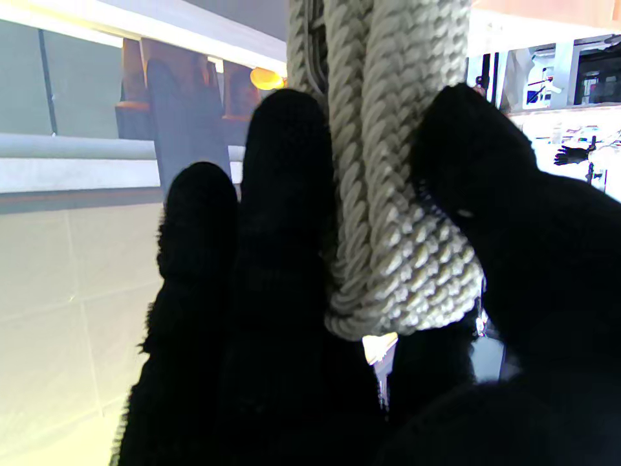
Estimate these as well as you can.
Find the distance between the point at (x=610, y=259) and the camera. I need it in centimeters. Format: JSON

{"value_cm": 5}

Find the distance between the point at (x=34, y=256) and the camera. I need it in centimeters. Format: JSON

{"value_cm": 29}

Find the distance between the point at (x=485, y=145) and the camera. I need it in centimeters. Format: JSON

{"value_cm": 7}

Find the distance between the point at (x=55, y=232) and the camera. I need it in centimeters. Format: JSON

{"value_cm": 30}

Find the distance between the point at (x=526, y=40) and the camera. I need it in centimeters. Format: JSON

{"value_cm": 59}

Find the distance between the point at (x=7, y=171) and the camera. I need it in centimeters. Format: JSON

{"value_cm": 27}

